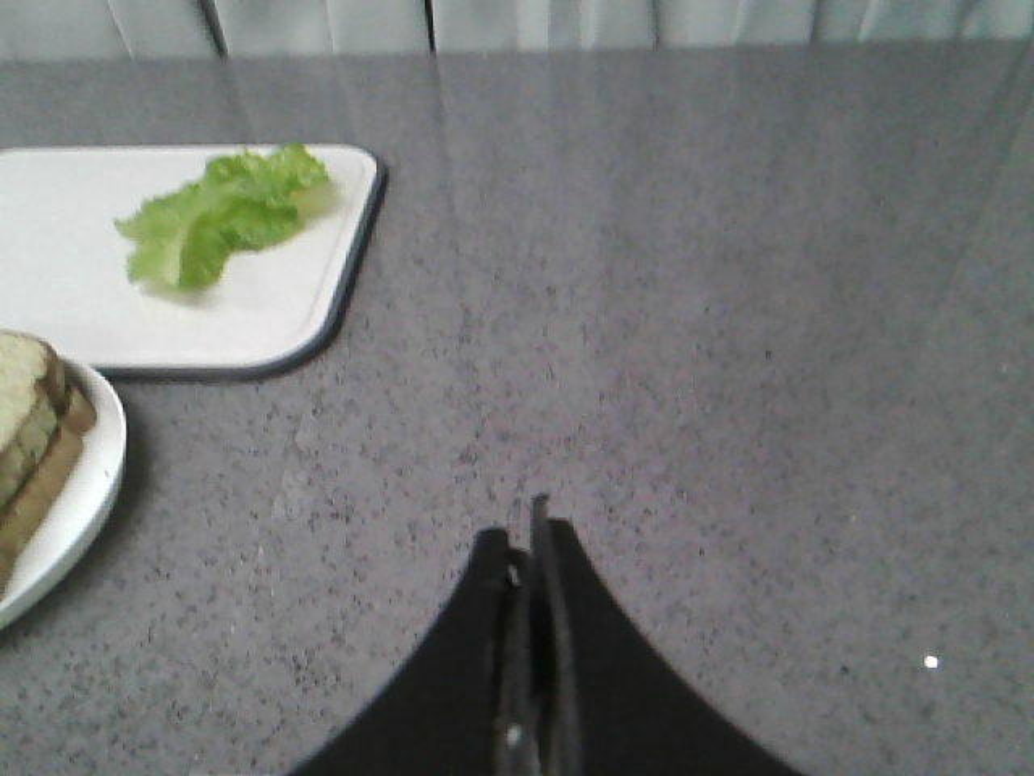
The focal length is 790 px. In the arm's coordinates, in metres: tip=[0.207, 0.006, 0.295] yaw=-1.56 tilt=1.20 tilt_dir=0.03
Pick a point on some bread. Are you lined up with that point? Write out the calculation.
Bread: pixel (44, 413)
Spot straight below the gripper: below the image
Gap right in the image ≈ -0.223 m
Gap up in the image ≈ 0.188 m
Image right, in the arm's axes = (cos(yaw), sin(yaw)) = (cos(-1.56), sin(-1.56)) = (0.011, -1.000)
Image up, in the arm's axes = (-sin(yaw), cos(yaw)) = (1.000, 0.011)
Move = gap right × image right + gap up × image up = -0.223 × (0.011, -1.000) + 0.188 × (1.000, 0.011) = (0.186, 0.225) m
New position = tip + move = (0.207, 0.006) + (0.186, 0.225) = (0.393, 0.231) m
Distance to move = √(0.186² + 0.225²) = 0.292 m
Lined up (within 0.02 m)? 0.292 ≥ 0.02, so no
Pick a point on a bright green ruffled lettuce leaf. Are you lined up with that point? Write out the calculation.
Bright green ruffled lettuce leaf: pixel (243, 206)
Spot straight below the gripper: below the image
Gap right in the image ≈ -0.179 m
Gap up in the image ≈ 0.367 m
Image right, in the arm's axes = (cos(yaw), sin(yaw)) = (cos(-1.56), sin(-1.56)) = (0.011, -1.000)
Image up, in the arm's axes = (-sin(yaw), cos(yaw)) = (1.000, 0.011)
Move = gap right × image right + gap up × image up = -0.179 × (0.011, -1.000) + 0.367 × (1.000, 0.011) = (0.365, 0.183) m
New position = tip + move = (0.207, 0.006) + (0.365, 0.183) = (0.572, 0.189) m
Distance to move = √(0.365² + 0.183²) = 0.408 m
Lined up (within 0.02 m)? 0.408 ≥ 0.02, so no
